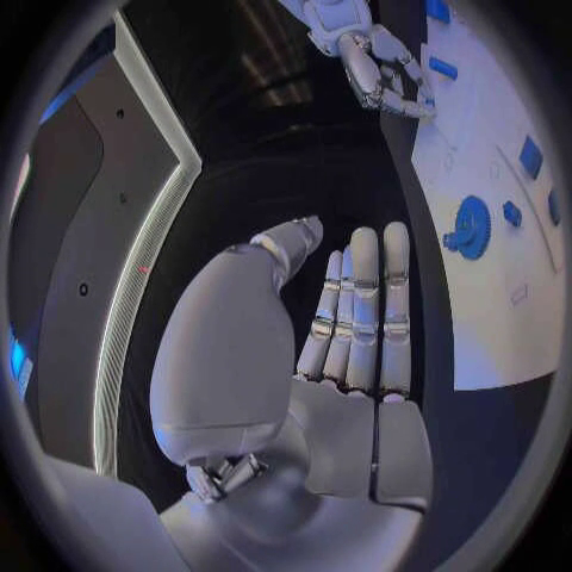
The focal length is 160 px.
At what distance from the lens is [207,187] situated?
103.5 cm

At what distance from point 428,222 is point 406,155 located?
193 mm

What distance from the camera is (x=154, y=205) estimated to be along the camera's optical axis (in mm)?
962

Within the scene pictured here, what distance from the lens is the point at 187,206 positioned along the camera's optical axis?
1.065 meters

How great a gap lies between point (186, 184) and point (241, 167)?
588 millimetres

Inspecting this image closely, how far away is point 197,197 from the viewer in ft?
3.463

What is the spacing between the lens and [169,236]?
1.010 meters

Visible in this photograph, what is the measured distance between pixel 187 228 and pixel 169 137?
2.981ft

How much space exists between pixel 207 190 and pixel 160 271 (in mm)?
575

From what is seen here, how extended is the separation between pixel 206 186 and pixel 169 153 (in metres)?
0.556

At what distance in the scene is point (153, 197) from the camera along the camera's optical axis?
3.120 ft

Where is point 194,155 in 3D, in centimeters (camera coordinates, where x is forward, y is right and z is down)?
(116.3, -86.3, -96.7)

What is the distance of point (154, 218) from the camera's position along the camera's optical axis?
0.961 meters

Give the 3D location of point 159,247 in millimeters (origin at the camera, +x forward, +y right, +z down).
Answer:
(982, -979, -232)

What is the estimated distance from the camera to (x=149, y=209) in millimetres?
927

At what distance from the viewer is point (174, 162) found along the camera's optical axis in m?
1.056

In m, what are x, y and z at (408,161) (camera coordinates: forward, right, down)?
(0.302, 0.315, -0.260)
